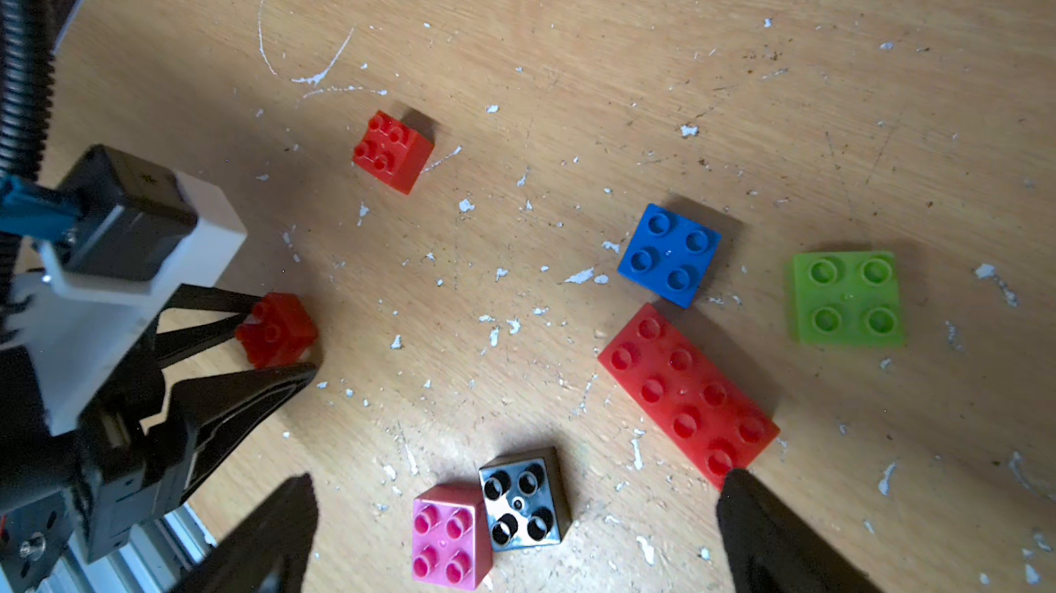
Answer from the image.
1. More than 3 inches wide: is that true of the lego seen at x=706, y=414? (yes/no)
no
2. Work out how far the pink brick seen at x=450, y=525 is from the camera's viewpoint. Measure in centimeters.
19.7
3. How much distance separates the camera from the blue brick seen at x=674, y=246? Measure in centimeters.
18.7
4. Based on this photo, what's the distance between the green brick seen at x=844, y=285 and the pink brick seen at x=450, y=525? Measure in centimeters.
18.1
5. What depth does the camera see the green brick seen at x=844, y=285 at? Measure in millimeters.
165
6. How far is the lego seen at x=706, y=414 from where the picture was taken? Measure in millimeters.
173
